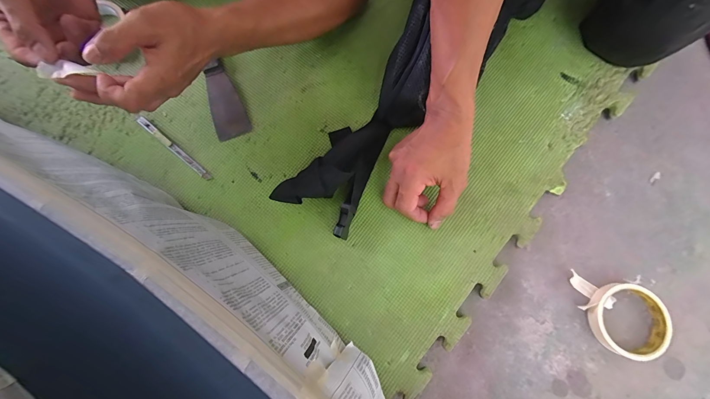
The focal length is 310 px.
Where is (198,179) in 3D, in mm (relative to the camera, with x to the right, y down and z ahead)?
(-214, -27, 420)

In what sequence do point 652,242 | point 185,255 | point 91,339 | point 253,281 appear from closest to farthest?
point 91,339, point 185,255, point 253,281, point 652,242

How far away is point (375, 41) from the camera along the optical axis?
0.46 m

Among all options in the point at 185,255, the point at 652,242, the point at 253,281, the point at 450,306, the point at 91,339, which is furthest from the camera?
the point at 652,242

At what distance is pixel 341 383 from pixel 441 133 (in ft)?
0.89

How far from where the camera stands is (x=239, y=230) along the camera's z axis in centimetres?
40.5

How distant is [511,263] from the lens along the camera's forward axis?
0.41 meters

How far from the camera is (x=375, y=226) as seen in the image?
0.40m

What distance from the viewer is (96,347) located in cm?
20.2

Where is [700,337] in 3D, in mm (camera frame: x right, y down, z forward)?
(440, 175, 391)

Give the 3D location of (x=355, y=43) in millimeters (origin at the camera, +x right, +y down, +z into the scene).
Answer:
(1, -232, 456)

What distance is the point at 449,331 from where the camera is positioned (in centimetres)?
37.8

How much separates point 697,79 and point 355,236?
0.57 meters

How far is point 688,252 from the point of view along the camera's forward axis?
16.29 inches

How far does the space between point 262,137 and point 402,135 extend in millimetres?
197

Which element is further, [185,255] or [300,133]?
[300,133]

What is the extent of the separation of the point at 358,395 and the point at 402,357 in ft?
0.34

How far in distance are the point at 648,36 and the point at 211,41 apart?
0.51 meters

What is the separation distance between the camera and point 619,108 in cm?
43.9

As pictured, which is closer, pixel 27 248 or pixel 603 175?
pixel 27 248

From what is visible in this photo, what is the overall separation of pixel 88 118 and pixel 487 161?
57.3 cm

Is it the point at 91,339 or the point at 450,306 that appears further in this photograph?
the point at 450,306

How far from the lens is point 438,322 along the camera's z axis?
37.8 cm
